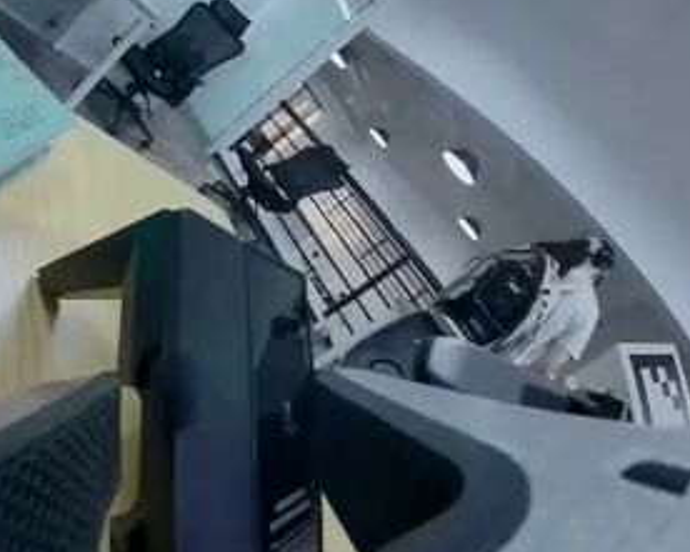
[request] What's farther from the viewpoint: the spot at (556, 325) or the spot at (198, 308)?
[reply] the spot at (556, 325)
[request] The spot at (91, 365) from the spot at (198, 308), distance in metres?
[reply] 0.09m
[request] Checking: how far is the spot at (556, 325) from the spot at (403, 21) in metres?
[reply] 3.27m
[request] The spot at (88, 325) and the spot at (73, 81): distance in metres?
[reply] 2.49m
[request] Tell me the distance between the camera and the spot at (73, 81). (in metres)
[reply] 1.72m
